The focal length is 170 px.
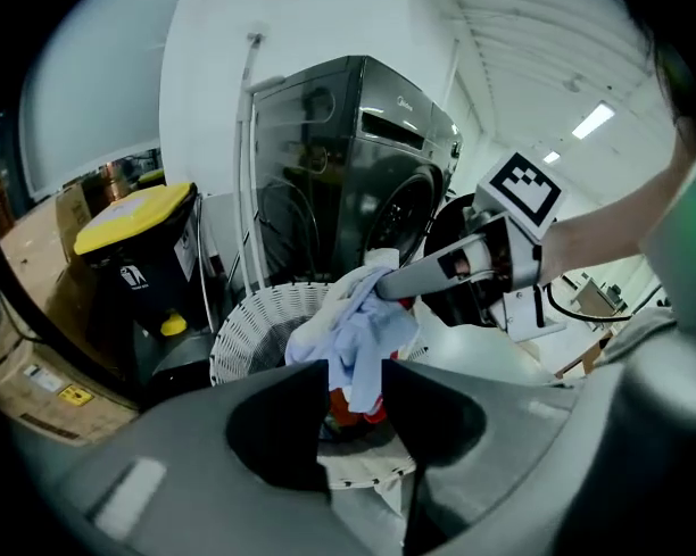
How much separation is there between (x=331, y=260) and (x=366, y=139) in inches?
9.60

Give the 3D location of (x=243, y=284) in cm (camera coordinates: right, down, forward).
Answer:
(-53.9, 3.5, 81.9)

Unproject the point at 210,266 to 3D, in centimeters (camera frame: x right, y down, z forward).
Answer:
(-73.5, -6.1, 78.9)

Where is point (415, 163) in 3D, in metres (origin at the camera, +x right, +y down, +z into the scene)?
(0.152, -0.264, 0.333)

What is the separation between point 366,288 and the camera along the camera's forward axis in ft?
0.532

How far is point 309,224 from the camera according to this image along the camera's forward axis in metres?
0.384

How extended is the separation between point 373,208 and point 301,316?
33.4 centimetres

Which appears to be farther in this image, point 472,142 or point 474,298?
point 472,142

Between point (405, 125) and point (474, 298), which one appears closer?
point (474, 298)

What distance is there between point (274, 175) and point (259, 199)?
0.190m

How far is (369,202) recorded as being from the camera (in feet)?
1.072

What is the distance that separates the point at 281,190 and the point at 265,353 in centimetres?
44.0

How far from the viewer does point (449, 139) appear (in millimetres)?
361

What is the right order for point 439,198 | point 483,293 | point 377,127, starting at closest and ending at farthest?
point 483,293, point 377,127, point 439,198

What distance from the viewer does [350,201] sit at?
293 mm

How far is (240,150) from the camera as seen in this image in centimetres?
31.5

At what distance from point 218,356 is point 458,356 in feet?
3.230

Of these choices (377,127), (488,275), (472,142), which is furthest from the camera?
(472,142)

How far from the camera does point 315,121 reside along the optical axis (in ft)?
0.791

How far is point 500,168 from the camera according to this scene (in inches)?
3.61

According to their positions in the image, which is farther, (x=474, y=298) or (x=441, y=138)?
(x=441, y=138)

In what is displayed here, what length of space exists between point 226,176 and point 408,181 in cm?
78.2

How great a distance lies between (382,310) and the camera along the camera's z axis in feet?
0.510
